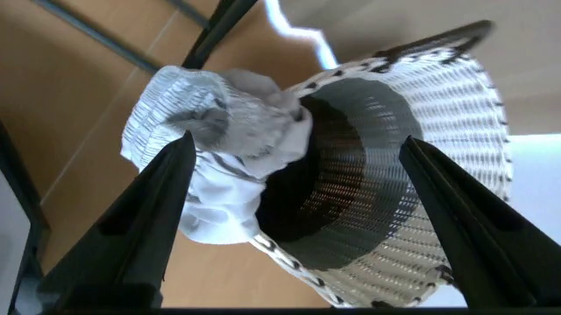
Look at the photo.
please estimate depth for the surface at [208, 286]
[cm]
67.5
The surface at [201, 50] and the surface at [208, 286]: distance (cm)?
54.0
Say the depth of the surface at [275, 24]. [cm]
70.6
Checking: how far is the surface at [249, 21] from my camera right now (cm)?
67.5
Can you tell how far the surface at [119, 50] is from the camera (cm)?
54.4
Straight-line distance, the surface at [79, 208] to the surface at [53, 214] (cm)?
4.2
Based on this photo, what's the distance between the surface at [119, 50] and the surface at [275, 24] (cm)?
36.3
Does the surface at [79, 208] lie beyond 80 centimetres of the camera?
no
